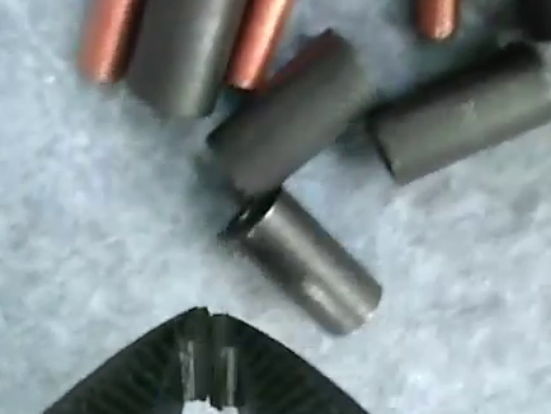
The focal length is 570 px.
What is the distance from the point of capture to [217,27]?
10.4 centimetres

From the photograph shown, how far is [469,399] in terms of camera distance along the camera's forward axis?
153mm

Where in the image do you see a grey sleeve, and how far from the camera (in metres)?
[311, 255], 0.119 metres

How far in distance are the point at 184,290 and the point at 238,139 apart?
0.146 ft

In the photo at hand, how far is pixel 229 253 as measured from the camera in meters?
0.136

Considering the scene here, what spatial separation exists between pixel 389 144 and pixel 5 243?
88 mm

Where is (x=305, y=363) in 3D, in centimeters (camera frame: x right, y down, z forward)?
(0.6, 3.0, 10.7)

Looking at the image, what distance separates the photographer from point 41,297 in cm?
13.7

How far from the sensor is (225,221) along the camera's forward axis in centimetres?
13.3

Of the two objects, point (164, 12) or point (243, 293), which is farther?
point (243, 293)

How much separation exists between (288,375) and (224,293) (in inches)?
1.54

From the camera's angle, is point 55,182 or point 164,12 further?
point 55,182

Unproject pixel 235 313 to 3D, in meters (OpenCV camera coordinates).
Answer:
(-0.010, 0.026, 0.141)

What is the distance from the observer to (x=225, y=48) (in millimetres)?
108

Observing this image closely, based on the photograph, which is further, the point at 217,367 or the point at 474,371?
the point at 474,371

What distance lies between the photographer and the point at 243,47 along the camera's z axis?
0.113 meters

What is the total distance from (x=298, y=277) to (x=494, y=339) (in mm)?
61

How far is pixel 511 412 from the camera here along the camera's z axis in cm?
15.5
